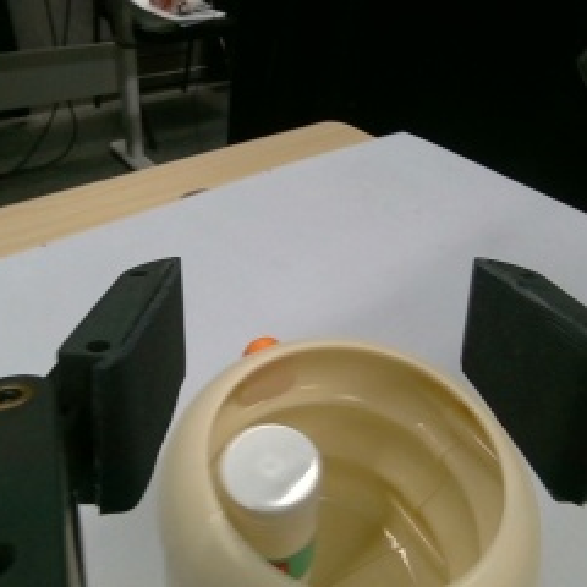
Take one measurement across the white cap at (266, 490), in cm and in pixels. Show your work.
Physical size: about 2.2 cm
Edges: (226, 490), (316, 490)
Apparent size = 316 - 226 = 90 px
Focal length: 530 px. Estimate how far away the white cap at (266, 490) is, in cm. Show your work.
Depth = focal length * physical size / apparent size = 530 * 2.2 / 90 = 13.0 cm
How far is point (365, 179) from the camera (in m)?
0.483
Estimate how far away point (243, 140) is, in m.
1.456
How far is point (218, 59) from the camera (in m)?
2.329
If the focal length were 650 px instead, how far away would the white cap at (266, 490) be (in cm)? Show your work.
Depth = focal length * physical size / apparent size = 650 * 2.2 / 90 = 15.9 cm
